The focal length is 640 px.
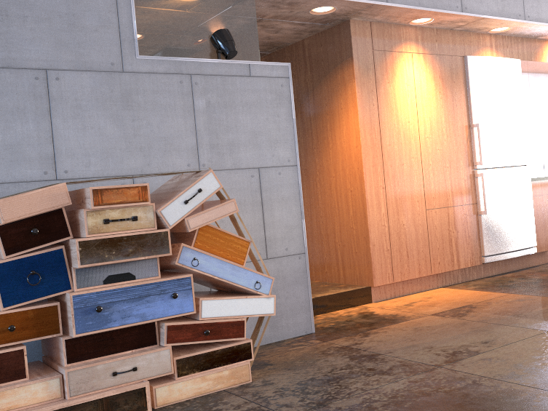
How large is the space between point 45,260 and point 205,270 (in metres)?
0.90

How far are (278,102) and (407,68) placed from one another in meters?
2.08

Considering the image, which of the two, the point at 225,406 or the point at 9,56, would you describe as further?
the point at 9,56

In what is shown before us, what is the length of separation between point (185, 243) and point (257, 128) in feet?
4.49

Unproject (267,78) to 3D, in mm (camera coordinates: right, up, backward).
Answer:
(-51, 982, -4966)

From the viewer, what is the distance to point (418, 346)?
4359 mm

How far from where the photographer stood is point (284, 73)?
16.6 ft

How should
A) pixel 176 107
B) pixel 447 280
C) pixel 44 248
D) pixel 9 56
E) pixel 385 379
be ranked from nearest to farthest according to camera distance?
pixel 44 248, pixel 385 379, pixel 9 56, pixel 176 107, pixel 447 280

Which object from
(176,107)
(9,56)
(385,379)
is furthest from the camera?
(176,107)

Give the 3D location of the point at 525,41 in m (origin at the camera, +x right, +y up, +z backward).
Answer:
(2.98, 1.95, -7.60)

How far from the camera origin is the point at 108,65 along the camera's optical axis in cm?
427

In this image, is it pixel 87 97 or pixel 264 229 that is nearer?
pixel 87 97

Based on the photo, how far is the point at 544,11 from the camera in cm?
700

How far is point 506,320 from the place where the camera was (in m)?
4.89

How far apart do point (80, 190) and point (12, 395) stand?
3.59 ft

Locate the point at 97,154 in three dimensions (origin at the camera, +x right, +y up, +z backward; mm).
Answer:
(-1150, 332, -4208)

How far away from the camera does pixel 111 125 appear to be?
4270 mm

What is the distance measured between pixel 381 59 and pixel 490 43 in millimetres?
1731

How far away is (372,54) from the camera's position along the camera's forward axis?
6.23 m

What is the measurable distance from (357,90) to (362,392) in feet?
11.1

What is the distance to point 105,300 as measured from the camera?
345 cm

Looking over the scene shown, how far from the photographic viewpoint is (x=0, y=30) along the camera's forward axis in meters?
3.91
